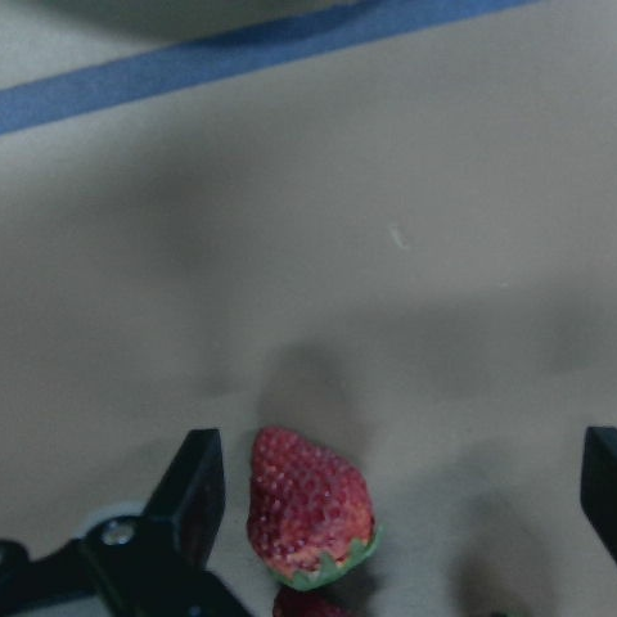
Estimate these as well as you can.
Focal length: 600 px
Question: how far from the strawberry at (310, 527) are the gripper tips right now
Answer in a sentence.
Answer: Measured from the fingertips, the strawberry at (310, 527) is 1.4 inches away.

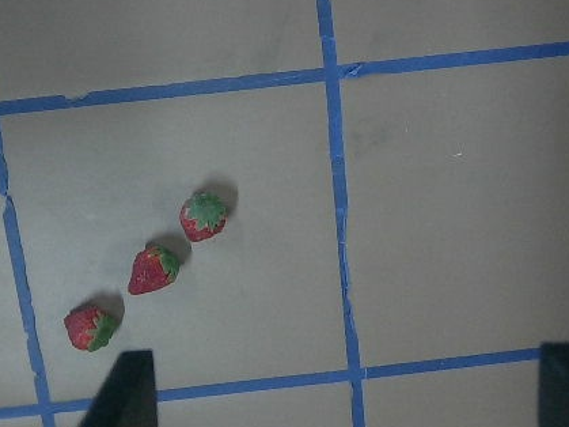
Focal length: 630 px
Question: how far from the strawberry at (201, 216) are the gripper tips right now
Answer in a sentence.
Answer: Measured from the fingertips, the strawberry at (201, 216) is 11.7 inches away.

